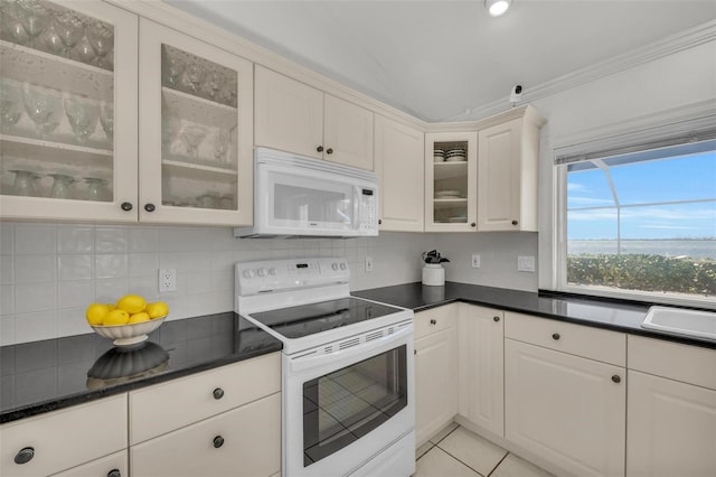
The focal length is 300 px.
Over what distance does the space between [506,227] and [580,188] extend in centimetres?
61

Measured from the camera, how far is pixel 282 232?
1480 mm

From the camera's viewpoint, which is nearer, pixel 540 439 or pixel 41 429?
pixel 41 429

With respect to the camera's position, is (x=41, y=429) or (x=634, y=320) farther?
(x=634, y=320)

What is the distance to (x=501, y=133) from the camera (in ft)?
6.93

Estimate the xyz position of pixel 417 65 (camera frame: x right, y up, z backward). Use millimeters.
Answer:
(442, 1276, -2201)

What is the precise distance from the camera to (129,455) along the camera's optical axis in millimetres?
902

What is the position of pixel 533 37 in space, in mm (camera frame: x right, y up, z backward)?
(1083, 1242, -1845)

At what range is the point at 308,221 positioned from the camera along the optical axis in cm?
158

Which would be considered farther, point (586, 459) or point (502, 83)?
point (502, 83)

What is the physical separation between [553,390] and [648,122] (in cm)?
162

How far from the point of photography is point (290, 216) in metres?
1.52

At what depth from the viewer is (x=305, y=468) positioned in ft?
4.02

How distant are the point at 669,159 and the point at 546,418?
5.50 feet

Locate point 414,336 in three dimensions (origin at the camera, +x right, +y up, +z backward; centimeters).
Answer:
(33, -57, -175)

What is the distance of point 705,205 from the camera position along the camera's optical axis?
5.47 feet

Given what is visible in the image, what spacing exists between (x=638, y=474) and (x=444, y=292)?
127 centimetres

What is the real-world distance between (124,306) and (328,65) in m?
1.82

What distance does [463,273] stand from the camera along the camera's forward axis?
2666 mm

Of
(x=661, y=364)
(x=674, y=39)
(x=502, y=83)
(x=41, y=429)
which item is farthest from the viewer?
(x=502, y=83)

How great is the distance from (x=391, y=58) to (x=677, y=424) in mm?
2523

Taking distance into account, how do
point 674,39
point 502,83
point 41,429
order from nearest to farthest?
point 41,429 < point 674,39 < point 502,83

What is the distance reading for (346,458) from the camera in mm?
1347
